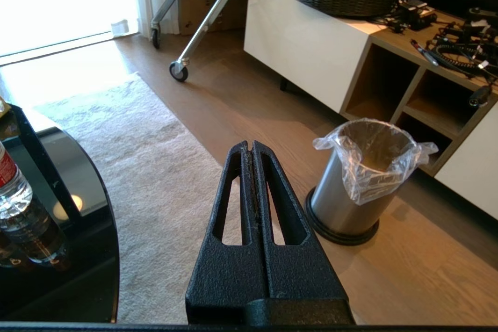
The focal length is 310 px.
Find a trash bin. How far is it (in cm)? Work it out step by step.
Location: (378, 155)
Edge pixels: (313, 141), (391, 199)
Span in the image = √((391 - 313)² + (199 - 141)²) = 97 px
Real span ≈ 24.6 cm
Distance from the camera = focal length · real span / span in the image = 310 · 24.6 / 97 = 78.6 cm
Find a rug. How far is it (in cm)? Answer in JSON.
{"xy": [160, 171], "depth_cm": 108.0}
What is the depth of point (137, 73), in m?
1.531
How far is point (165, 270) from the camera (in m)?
0.833
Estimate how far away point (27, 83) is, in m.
1.437
